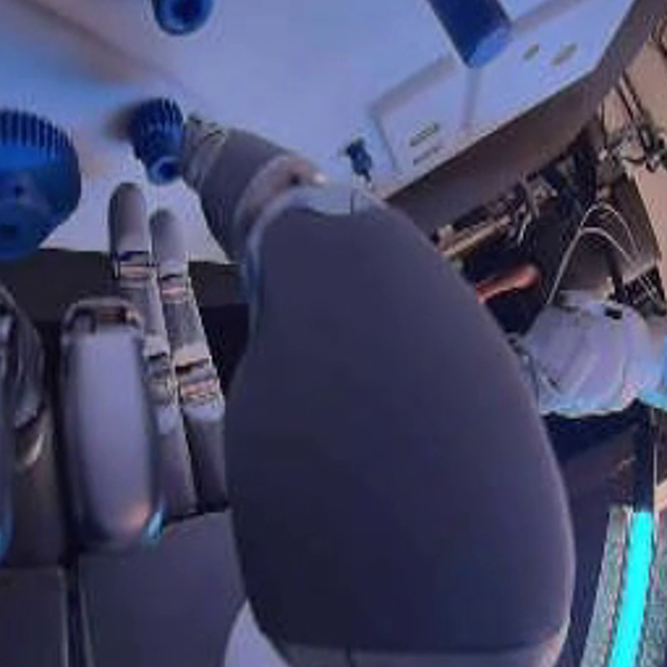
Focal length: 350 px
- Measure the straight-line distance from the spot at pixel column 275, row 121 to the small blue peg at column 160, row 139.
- ~6.6 centimeters
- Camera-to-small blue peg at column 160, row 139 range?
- ~10.2 centimeters
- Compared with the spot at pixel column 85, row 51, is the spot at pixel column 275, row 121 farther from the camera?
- Yes
